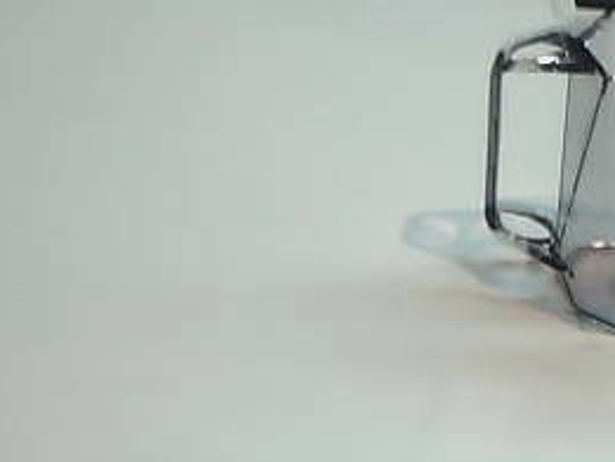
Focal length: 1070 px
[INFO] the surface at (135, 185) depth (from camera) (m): 0.47
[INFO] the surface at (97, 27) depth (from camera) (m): 0.60
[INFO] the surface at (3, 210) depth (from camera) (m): 0.46
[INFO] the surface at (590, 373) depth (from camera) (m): 0.37
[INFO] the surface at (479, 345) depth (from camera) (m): 0.39
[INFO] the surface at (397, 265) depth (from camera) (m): 0.43
